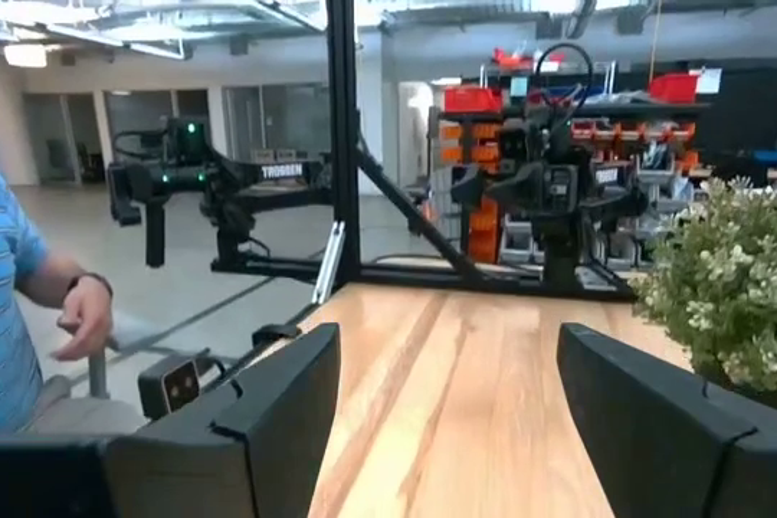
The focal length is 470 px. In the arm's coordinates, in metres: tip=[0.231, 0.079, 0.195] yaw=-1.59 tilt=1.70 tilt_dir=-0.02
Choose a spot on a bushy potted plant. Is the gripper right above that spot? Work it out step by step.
Bushy potted plant: pixel (750, 289)
Spot straight below the gripper: below the picture
Offset right in the picture: about 0.220 m
Offset up in the picture: about 0.197 m
Picture right, in the arm's axes = (cos(yaw), sin(yaw)) = (cos(-1.59), sin(-1.59)) = (-0.019, -1.000)
Picture up, in the arm's axes = (-sin(yaw), cos(yaw)) = (1.000, -0.019)
Move = offset right * picture right + offset up * picture up = 0.220 * (-0.019, -1.000) + 0.197 * (1.000, -0.019) = (0.193, -0.224) m
New position = tip + move = (0.231, 0.079) + (0.193, -0.224) = (0.424, -0.145) m
Length of the move = sqrt(0.193^2 + (-0.224)^2) = 0.296 m
Lined up (within 0.02 m)? 0.296 >= 0.02, so no
